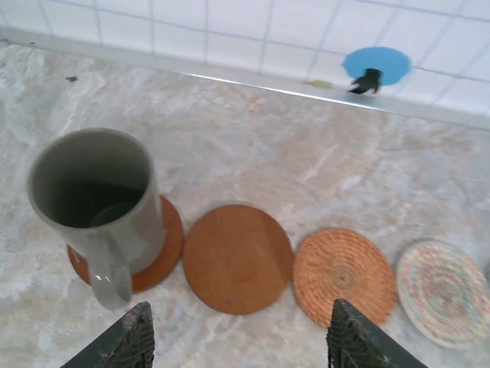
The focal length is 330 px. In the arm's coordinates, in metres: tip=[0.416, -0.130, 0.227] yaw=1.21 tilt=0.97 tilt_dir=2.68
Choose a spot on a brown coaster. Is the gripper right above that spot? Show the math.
Brown coaster: at (238, 255)
Where the gripper would land: (205, 358)
Gap right in the image ≈ 0.029 m
Gap up in the image ≈ 0.091 m
Image right, in the arm's axes = (cos(yaw), sin(yaw)) = (cos(1.21), sin(1.21)) = (0.353, 0.936)
Image up, in the arm's axes = (-sin(yaw), cos(yaw)) = (-0.936, 0.353)
Move = gap right * image right + gap up * image up = 0.029 * (0.353, 0.936) + 0.091 * (-0.936, 0.353) = (-0.075, 0.059) m
Goal = tip + move = (0.416, -0.130) + (-0.075, 0.059) = (0.341, -0.071) m
Distance to move = sqrt((-0.075)^2 + 0.059^2) = 0.095 m
Lined up (within 0.02 m)? 0.095 >= 0.02, so no
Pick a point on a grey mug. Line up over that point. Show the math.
Grey mug: at (94, 190)
Where the gripper would land: (205, 358)
Gap right in the image ≈ -0.103 m
Gap up in the image ≈ 0.128 m
Image right, in the arm's axes = (cos(yaw), sin(yaw)) = (cos(1.21), sin(1.21)) = (0.353, 0.936)
Image up, in the arm's axes = (-sin(yaw), cos(yaw)) = (-0.936, 0.353)
Move = gap right * image right + gap up * image up = -0.103 * (0.353, 0.936) + 0.128 * (-0.936, 0.353) = (-0.156, -0.051) m
Goal = tip + move = (0.416, -0.130) + (-0.156, -0.051) = (0.260, -0.181) m
Distance to move = sqrt((-0.156)^2 + (-0.051)^2) = 0.164 m
Lined up already (within 0.02 m)? 0.164 >= 0.02, so no
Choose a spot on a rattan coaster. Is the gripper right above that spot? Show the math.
Rattan coaster: at (337, 266)
Where the gripper would land: (205, 358)
Gap right in the image ≈ 0.130 m
Gap up in the image ≈ 0.085 m
Image right, in the arm's axes = (cos(yaw), sin(yaw)) = (cos(1.21), sin(1.21)) = (0.353, 0.936)
Image up, in the arm's axes = (-sin(yaw), cos(yaw)) = (-0.936, 0.353)
Move = gap right * image right + gap up * image up = 0.130 * (0.353, 0.936) + 0.085 * (-0.936, 0.353) = (-0.034, 0.152) m
Goal = tip + move = (0.416, -0.130) + (-0.034, 0.152) = (0.382, 0.022) m
Distance to move = sqrt((-0.034)^2 + 0.152^2) = 0.156 m
Lined up (within 0.02 m)? 0.156 >= 0.02, so no
